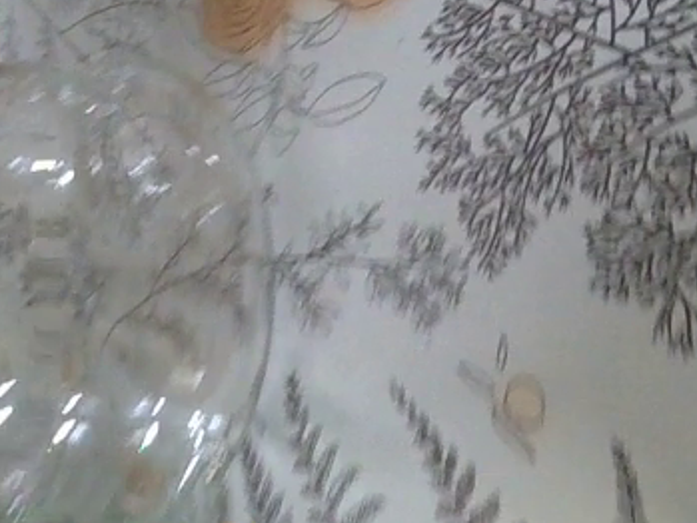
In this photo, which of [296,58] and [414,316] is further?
[296,58]

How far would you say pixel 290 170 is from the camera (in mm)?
163

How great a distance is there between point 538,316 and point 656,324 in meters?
0.019

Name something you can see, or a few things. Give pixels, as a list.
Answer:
- clear glass vessel [78,270]

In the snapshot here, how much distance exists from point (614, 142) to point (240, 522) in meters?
0.114

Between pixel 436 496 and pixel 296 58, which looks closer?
pixel 436 496

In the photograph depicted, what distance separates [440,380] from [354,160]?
45mm

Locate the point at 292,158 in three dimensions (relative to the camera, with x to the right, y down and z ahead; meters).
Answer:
(-0.012, -0.021, 0.163)

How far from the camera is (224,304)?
17.8 cm

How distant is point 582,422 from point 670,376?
15 mm

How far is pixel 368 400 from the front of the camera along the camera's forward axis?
14.4 cm

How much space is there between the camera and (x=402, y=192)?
140mm

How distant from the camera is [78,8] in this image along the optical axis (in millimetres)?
242

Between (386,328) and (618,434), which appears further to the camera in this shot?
(386,328)

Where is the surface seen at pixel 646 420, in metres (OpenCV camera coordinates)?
(0.040, 0.022, 0.105)

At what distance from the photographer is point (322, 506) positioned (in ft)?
0.498

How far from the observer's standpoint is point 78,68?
0.240 metres

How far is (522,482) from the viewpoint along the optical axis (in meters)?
0.119
